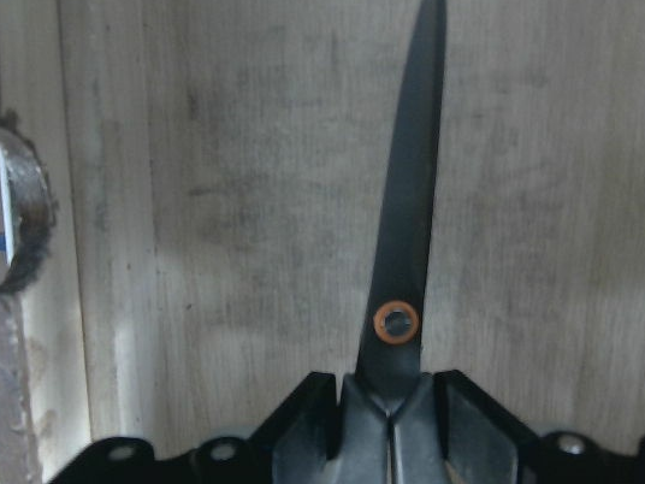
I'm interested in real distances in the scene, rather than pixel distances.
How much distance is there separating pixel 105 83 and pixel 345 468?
12.4 centimetres

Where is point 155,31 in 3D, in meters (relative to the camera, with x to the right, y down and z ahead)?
(-0.056, -0.070, 0.192)

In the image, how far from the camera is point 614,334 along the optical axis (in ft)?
0.65

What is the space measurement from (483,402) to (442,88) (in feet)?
0.24

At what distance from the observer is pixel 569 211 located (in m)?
0.19

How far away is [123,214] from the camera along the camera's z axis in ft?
0.58

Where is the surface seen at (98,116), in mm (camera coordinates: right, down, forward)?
(-64, -36, 163)

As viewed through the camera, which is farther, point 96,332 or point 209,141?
point 209,141

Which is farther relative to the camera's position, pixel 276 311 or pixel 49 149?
pixel 276 311

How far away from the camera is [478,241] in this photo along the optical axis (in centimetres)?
19.5

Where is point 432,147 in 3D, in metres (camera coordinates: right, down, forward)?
(0.026, -0.023, 0.134)

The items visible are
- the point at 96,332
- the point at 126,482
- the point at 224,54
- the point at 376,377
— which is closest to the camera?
the point at 126,482

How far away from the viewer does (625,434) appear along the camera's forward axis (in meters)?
0.20

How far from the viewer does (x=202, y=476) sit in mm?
95

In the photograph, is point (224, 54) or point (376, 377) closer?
point (376, 377)

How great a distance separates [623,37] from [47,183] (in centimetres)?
18.2

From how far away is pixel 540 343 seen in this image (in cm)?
19.9

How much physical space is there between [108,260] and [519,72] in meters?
0.14

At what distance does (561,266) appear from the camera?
0.637 feet

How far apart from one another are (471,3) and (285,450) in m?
0.15

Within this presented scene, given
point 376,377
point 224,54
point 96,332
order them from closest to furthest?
1. point 376,377
2. point 96,332
3. point 224,54

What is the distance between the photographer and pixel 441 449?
5.07 inches

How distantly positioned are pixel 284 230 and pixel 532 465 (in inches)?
4.74
